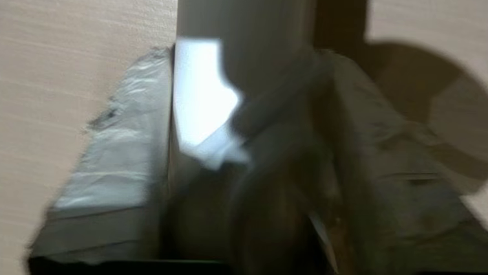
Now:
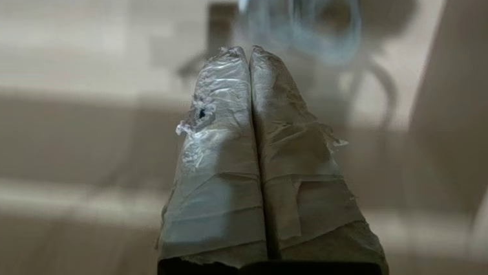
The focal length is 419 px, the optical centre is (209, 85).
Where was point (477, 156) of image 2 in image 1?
out of view
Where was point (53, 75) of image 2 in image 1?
out of view
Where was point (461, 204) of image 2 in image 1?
out of view
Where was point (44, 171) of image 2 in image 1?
out of view
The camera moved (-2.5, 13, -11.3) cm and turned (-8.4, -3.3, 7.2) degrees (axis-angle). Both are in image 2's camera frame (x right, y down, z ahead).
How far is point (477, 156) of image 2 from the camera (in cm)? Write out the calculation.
In image 1: out of view, so can't triangulate
Depth: about 24.7 cm
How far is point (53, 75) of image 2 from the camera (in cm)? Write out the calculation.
In image 1: out of view, so can't triangulate
Depth: about 36.5 cm
